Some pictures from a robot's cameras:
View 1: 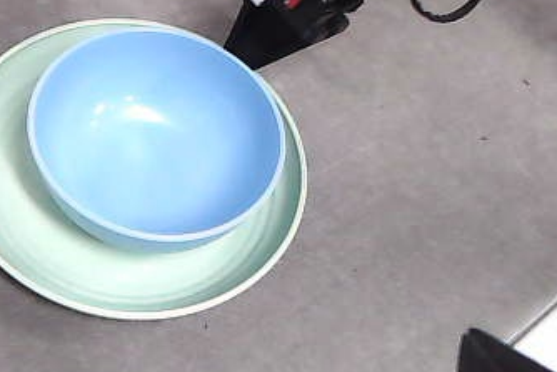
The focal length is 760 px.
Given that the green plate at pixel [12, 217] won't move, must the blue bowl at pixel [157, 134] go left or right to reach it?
left
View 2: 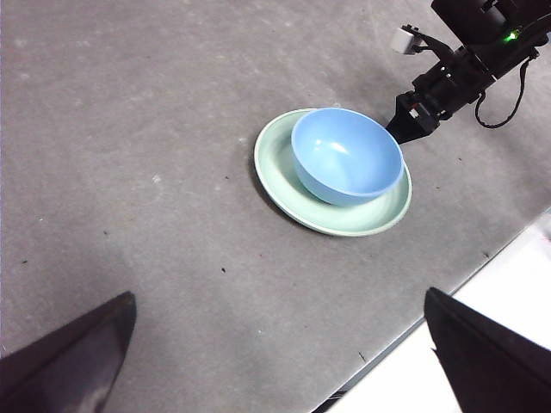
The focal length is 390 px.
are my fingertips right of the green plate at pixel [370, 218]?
no
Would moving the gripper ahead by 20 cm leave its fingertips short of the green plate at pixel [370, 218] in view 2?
yes
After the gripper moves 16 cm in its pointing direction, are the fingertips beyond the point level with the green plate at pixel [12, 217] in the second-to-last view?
no
